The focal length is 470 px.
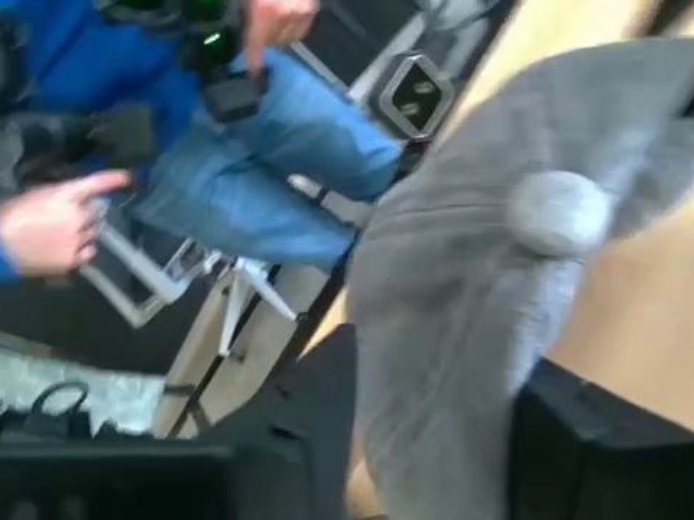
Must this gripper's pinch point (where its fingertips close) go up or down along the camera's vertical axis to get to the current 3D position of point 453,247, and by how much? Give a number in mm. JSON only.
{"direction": "up", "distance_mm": 22}

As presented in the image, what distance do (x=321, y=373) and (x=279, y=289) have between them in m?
1.88

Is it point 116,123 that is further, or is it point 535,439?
point 116,123

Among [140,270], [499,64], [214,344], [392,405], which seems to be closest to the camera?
[392,405]

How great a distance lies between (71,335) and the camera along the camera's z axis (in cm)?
201.8

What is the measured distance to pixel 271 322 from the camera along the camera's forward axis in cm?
191.4

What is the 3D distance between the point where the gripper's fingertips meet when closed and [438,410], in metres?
0.02

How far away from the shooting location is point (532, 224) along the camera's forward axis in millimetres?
87

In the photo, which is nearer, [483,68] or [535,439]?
[535,439]

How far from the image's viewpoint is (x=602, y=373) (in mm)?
200

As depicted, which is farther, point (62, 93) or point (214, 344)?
point (214, 344)

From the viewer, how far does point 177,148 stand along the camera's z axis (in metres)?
0.77

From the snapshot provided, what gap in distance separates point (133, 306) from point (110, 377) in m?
0.66

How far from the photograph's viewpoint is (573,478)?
0.192 feet

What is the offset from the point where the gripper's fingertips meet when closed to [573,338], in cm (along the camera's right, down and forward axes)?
(9.0, 1.9, 10.7)

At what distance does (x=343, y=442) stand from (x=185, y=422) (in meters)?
2.18

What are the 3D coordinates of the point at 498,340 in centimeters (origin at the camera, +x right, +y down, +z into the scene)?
(2.8, 1.5, 8.5)

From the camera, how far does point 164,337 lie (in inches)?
87.78

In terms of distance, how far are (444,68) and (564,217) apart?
0.28 metres

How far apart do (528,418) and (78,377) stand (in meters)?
2.32

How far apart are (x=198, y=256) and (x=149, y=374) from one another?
0.89m

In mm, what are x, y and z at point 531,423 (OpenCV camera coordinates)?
(28, 25, 70)

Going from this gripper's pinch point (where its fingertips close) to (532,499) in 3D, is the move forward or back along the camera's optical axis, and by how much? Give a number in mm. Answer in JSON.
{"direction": "back", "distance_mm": 38}

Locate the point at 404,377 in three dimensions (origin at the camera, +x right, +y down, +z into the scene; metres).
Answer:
(0.013, 0.026, 0.102)

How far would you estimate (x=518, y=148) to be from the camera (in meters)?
0.10

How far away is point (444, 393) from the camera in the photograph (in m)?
0.09

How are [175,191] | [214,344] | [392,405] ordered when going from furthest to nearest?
1. [214,344]
2. [175,191]
3. [392,405]
